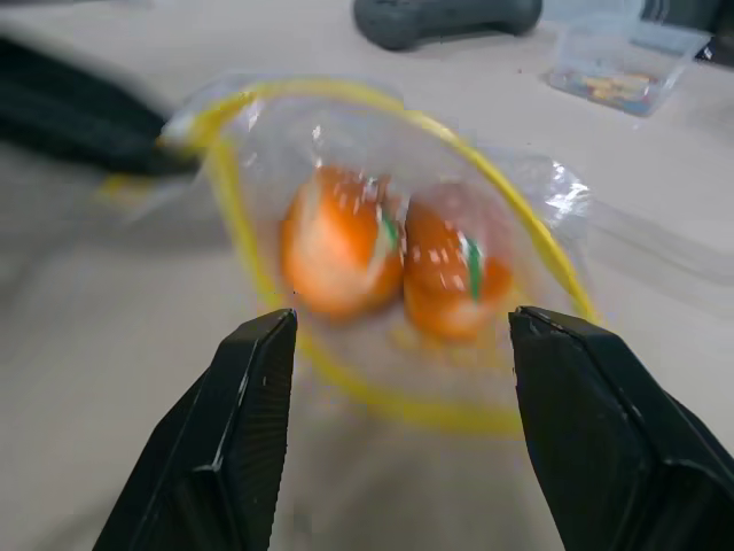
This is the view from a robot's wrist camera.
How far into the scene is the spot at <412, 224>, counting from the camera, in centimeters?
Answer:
16.8 cm, roughly.
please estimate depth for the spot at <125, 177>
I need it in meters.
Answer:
Maybe 0.136 m.
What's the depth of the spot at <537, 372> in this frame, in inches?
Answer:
It's 3.4 in away.
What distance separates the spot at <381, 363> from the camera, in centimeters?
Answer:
That's 15.9 cm.
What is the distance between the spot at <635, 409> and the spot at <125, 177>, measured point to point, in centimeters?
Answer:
It's about 14.0 cm.
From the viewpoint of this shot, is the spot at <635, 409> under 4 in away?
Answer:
Yep.
